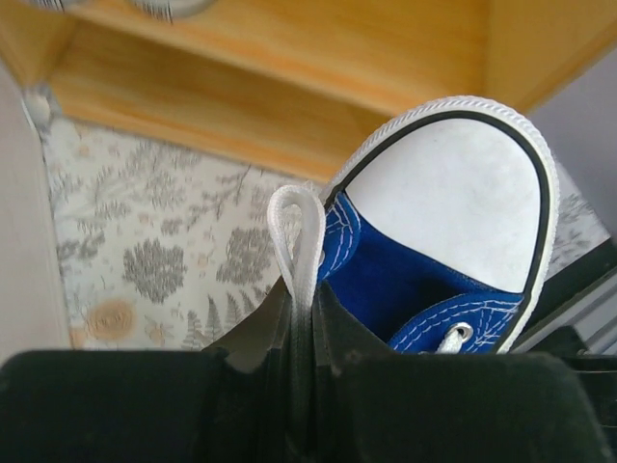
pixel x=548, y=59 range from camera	24.6 cm
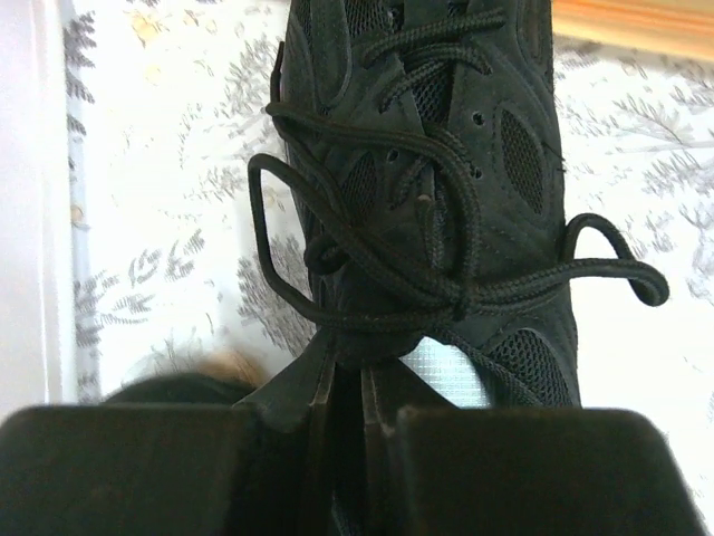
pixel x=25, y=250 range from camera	18.9 cm
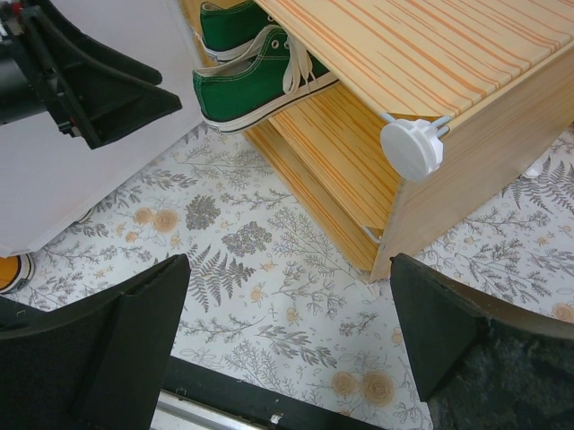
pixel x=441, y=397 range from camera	9.9 cm
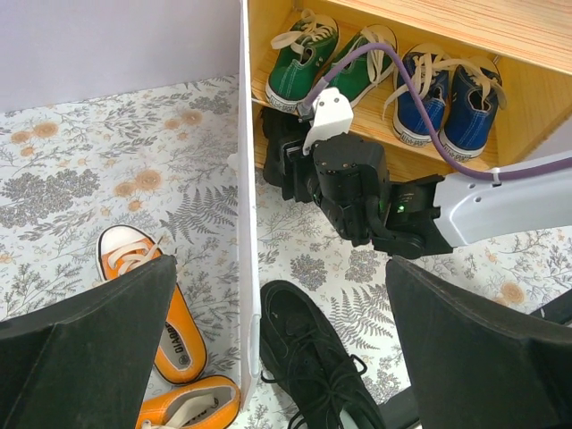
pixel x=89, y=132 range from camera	63.3 cm
